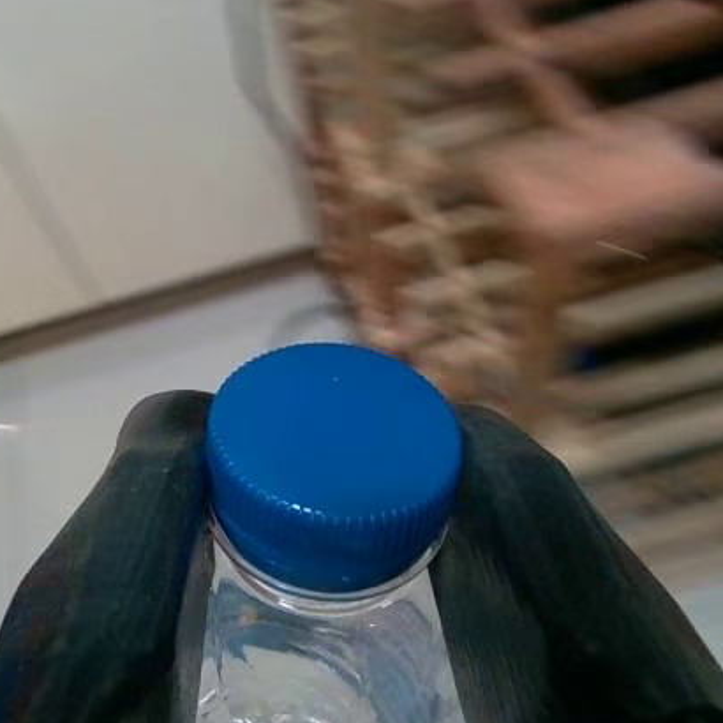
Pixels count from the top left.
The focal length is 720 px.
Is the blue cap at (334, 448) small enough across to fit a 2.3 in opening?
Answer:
yes
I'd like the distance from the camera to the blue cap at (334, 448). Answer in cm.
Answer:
Approximately 7.6 cm.
